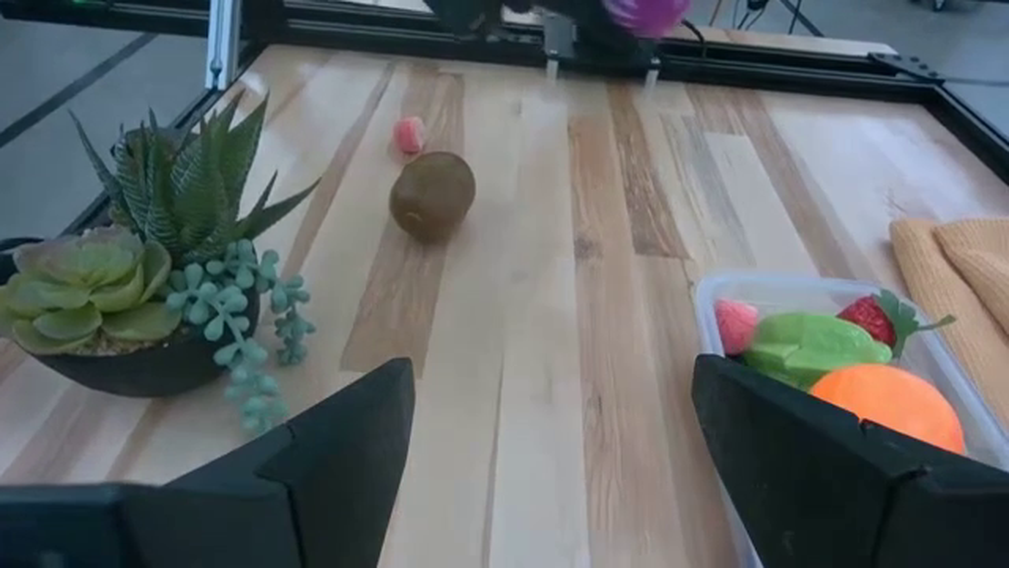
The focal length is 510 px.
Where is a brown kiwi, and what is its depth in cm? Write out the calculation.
Pixel: (432, 193)
Opposite edges: (408, 234), (456, 155)
Apparent span = sqrt((456 - 408)^2 + (234 - 155)^2) = 92 px
Physical span ≈ 6.4 cm
Distance from the camera = focal length * physical span / apparent span = 510 * 6.4 / 92 = 35.5 cm
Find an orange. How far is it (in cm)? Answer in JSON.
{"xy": [883, 404], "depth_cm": 19.6}
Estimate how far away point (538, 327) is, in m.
0.31
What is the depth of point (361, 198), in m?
0.38
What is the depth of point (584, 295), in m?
0.33
